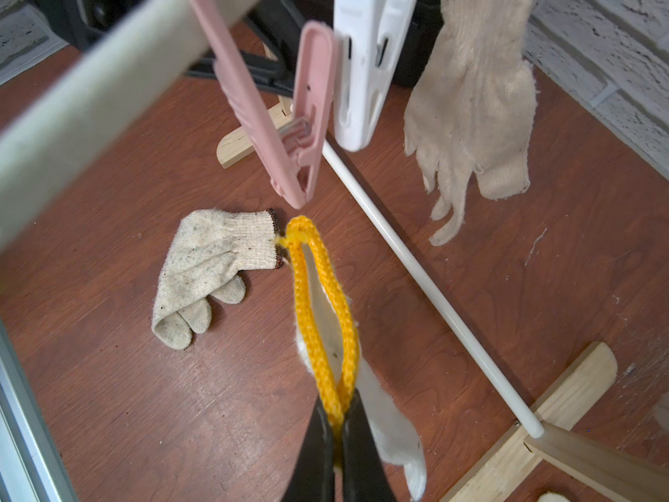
the spot at [295, 380]/the spot at [93, 203] farther from lens: spot at [93, 203]
range to the spot at [366, 181] (millimeters): 337
range to the spot at [507, 406] (millimeters): 283
depth to the spot at [201, 306] (millimeters): 312
the spot at [143, 411] depth from viewpoint (millimeters): 298
viewer distance to the spot at [37, 323] (millimeters): 323
